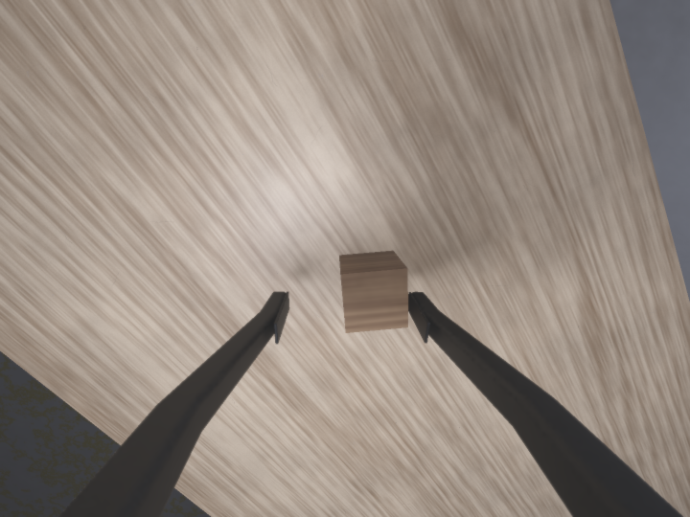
What is the two-direction offset between the gripper axis and the surface at (248, 506)? Reply in plain English.
About 4.1 inches left and 10.2 inches down.

you're the gripper. is the cube less than 1.3 inches from your fingertips?
yes

am i left of the surface at (329, 234)
no

left or right to line up w/ the surface at (218, 261)? Reply in plain English.
Left!

how much further forward from fingertips to the surface at (218, 261)
Reply in plain English.
Approx. 1.5 inches.

How far should the end effector advance along its axis to be level with the surface at (248, 506)? Reply in plain English.
Something like 1.2 inches.

Can you tell how far the surface at (329, 234) is from the camera? Reply in plain English.
Depth: 7.9 inches.

